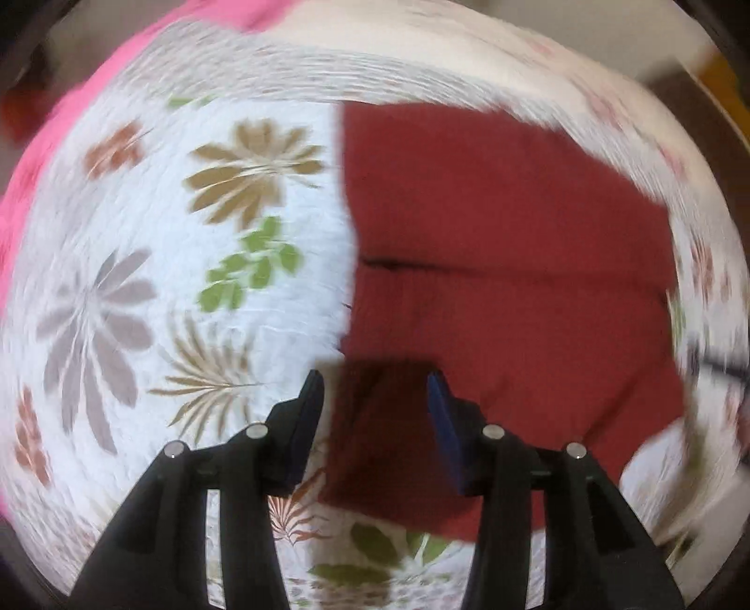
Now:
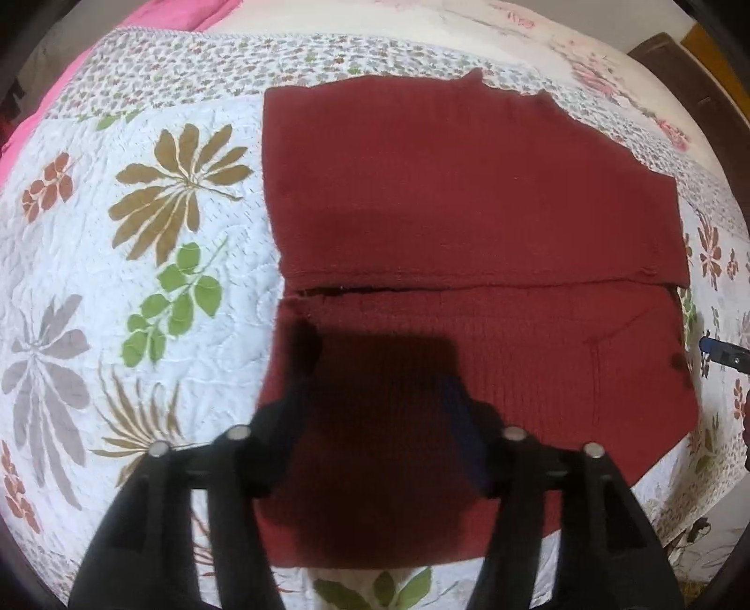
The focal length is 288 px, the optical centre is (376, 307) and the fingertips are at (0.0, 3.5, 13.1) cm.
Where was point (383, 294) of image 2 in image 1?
[433, 275]
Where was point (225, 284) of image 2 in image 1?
[306, 253]
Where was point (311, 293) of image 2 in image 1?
[380, 267]
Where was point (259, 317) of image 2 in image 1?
[332, 282]
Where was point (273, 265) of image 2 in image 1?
[347, 243]
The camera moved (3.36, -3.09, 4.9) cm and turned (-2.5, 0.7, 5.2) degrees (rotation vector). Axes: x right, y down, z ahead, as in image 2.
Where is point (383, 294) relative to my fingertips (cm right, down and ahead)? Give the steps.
Same point in image 1: (433, 275)
Lens distortion: small
With the camera's turn undone = (433, 275) rotated by (2.5, -0.7, -5.2) degrees = (426, 257)
Parallax in x = 426 - 383 = 43 px
Pixels from centre = 426 - 376 = 50 px
Depth = (focal length * move right - pixels from centre * move ahead) / parallax = (288 * 3.36 - 50 * 4.9) / 43 = (967.68 - 245) / 43 = 722.68 / 43 = 16.8 cm
Right of the camera = (x - centre x) * depth / focal length = (383 - 376) * 16.8 / 288 = 0.4 cm
Down from the camera = (y - centre y) * depth / focal length = (294 - 307) * 16.8 / 288 = -0.8 cm
Offset = (right, down, depth) - fingertips = (0.4, -0.8, 16.8) - (0.0, 3.5, 13.1) = (0.4, -4.3, 3.7) cm
Between the fingers? no
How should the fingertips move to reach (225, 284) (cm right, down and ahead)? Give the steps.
Same point in image 1: (306, 253)
Lens distortion: too large to triangulate
Depth ≈ 16.2 cm
Right of the camera ≈ -9.5 cm
Down from the camera ≈ -1.4 cm
Offset = (right, down, depth) - fingertips = (-9.5, -1.4, 16.2) - (0.0, 3.5, 13.1) = (-9.5, -4.9, 3.1) cm
Between the fingers? no
